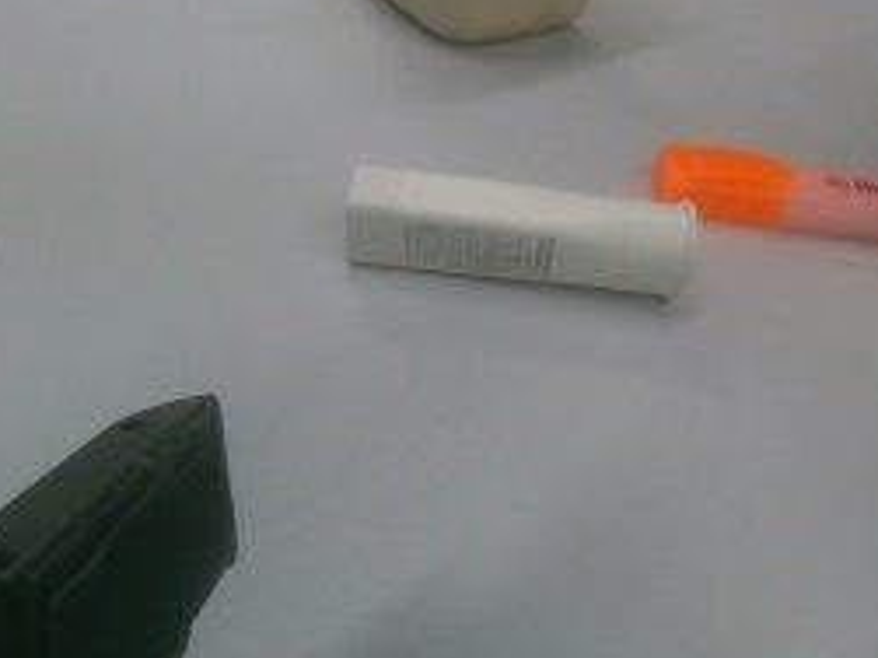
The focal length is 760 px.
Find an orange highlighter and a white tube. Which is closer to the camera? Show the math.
Orange highlighter: pixel (746, 187), depth ≈ 23.5 cm
White tube: pixel (432, 222), depth ≈ 18.9 cm
Depths: 18.9 < 23.5
Closer to the camera: white tube
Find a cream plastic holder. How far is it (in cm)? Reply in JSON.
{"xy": [484, 1], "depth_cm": 27.5}
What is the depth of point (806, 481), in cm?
17.6
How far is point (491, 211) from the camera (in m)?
0.191
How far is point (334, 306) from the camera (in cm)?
18.9
